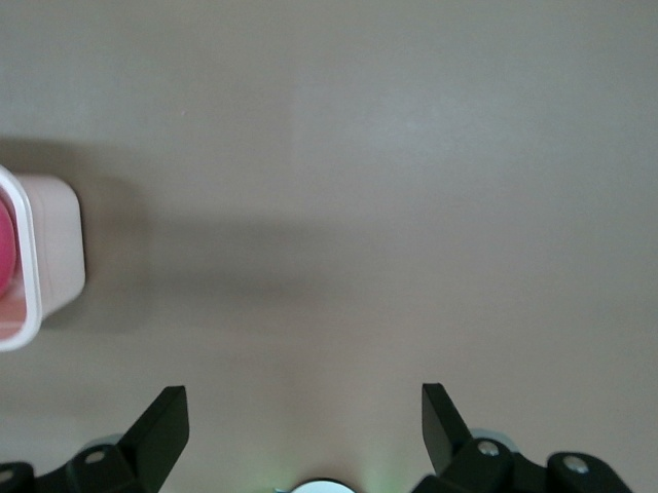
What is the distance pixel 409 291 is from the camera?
60.8cm

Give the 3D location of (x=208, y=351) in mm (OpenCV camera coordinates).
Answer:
(-199, 168, 642)

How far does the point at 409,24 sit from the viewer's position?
0.53m

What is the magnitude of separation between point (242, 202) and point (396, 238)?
0.770 feet

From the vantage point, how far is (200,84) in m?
0.56

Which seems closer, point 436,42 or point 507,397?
point 436,42

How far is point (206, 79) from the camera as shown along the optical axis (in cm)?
55.6

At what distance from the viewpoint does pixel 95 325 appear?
0.64 metres

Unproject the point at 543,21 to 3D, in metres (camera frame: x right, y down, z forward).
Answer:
(0.282, -0.303, 0.524)

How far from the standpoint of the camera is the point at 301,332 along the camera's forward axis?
62.8 cm

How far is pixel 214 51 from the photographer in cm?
54.9

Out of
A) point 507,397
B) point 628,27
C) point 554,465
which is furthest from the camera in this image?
point 507,397

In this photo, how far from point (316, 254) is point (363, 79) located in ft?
0.84

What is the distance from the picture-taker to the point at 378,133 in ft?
1.84

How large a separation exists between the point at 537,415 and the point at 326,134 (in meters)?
0.56

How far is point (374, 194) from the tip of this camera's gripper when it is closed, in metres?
0.45

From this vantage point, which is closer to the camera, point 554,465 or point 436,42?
point 554,465

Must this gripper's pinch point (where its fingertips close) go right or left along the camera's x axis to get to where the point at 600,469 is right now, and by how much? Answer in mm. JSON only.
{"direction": "right", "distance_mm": 75}

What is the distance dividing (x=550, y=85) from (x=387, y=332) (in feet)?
1.38

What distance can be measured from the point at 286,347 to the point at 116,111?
434 mm

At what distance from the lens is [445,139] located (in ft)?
1.84

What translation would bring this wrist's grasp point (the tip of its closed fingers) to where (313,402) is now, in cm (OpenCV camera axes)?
(-1.9, 19.4, 48.9)

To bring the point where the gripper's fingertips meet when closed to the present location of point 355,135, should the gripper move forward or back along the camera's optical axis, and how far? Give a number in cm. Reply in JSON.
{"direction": "forward", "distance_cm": 40.0}

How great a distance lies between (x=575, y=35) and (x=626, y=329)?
1.431 feet

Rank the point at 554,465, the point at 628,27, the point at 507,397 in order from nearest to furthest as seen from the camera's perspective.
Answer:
1. the point at 554,465
2. the point at 628,27
3. the point at 507,397

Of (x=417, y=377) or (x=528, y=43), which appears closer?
(x=528, y=43)

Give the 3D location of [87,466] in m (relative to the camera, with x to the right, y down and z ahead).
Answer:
(-0.062, 0.056, 0.100)
